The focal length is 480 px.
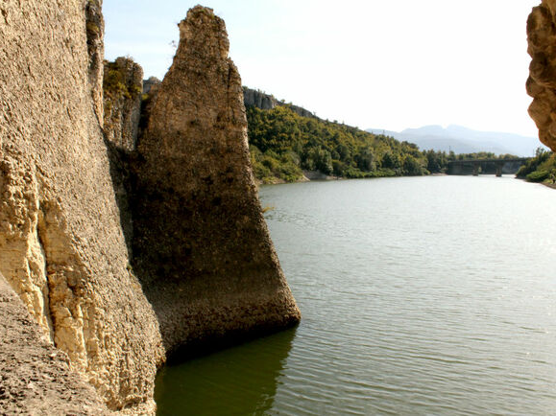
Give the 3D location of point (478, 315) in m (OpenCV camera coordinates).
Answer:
(5.98, 3.22, 14.56)

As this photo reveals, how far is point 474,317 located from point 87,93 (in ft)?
39.6

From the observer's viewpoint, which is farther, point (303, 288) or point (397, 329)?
point (303, 288)

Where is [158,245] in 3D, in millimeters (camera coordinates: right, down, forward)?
(-2607, 830, 10554)

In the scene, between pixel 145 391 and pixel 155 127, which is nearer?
pixel 145 391

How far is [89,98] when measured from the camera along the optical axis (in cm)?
895

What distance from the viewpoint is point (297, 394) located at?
9.79 m

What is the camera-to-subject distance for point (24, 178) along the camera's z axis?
499 cm

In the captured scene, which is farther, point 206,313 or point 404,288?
point 404,288

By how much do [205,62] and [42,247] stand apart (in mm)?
7171

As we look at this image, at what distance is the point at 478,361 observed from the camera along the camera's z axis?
11396mm

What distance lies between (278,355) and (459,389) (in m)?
3.91

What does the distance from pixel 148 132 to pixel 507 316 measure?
11.5m

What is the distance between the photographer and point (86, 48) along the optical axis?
889cm

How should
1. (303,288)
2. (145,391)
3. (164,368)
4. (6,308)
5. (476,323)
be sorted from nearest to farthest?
(6,308), (145,391), (164,368), (476,323), (303,288)

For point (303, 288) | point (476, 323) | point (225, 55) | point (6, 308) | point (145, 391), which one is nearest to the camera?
point (6, 308)

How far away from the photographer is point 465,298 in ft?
53.4

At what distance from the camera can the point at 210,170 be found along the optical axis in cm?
1136

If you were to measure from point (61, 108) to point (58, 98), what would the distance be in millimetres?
172

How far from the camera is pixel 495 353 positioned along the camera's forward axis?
11907 millimetres

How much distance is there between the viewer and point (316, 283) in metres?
17.8

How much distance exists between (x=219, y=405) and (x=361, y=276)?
10.7m

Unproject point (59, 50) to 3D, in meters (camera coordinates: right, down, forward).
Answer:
(-3.24, -2.34, 7.10)
